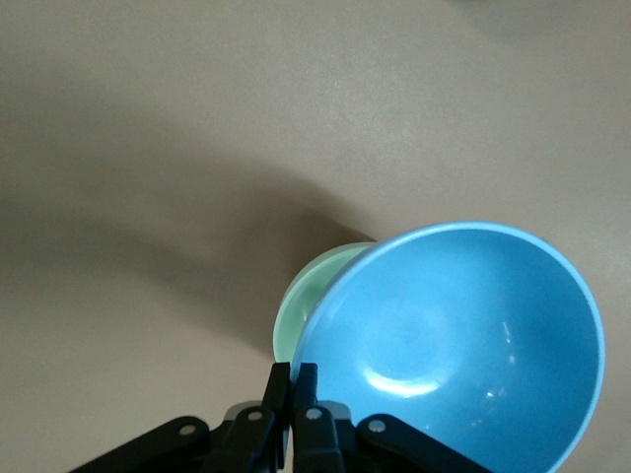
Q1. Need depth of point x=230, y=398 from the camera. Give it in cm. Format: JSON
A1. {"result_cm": 33.0}

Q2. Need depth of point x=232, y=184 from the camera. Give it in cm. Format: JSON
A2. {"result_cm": 27.3}

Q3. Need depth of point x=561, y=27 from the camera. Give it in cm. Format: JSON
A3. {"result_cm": 28.0}

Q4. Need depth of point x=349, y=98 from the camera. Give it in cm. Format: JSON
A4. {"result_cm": 26.9}

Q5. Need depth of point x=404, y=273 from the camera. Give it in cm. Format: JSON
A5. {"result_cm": 16.2}

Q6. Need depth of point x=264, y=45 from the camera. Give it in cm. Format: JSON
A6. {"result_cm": 24.8}

